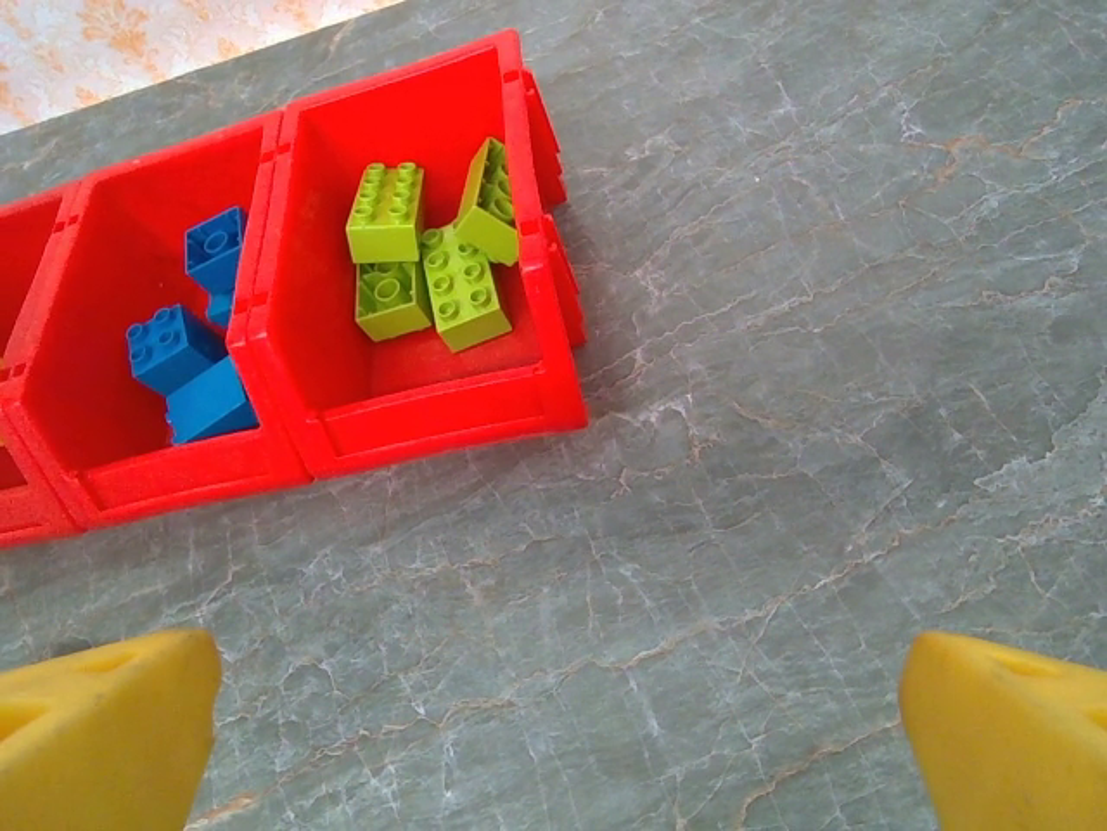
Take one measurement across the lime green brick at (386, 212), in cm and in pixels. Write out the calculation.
Real span: about 3.2 cm
Opposite edges: (351, 212), (421, 212)
Span in the image = 421 - 351 = 70 px
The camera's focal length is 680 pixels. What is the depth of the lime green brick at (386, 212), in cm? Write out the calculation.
Distance from the camera = focal length * real span / span in the image = 680 * 3.2 / 70 = 31.1 cm
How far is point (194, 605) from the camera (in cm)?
30.9
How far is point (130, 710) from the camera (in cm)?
7.5
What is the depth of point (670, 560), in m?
0.258
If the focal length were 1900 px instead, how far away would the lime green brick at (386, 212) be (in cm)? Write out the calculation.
Distance from the camera = focal length * real span / span in the image = 1900 * 3.2 / 70 = 86.9 cm
